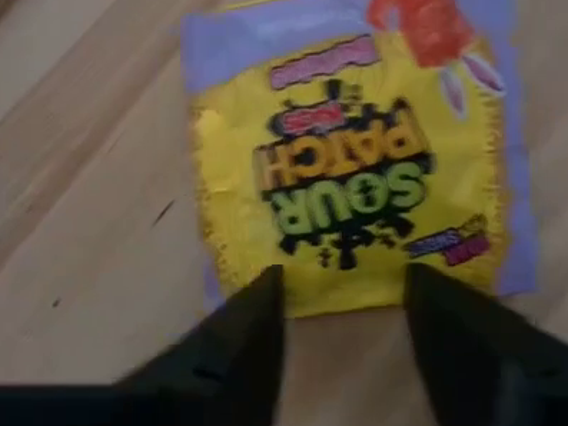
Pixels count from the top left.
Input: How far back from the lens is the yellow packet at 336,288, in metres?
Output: about 0.101m
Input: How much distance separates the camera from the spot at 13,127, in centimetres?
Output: about 12.0cm
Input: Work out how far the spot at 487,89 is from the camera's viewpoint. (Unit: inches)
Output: about 3.8in
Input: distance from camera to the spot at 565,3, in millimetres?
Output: about 98mm
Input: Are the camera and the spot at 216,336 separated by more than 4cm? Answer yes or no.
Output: yes
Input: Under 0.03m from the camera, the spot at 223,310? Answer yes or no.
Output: no
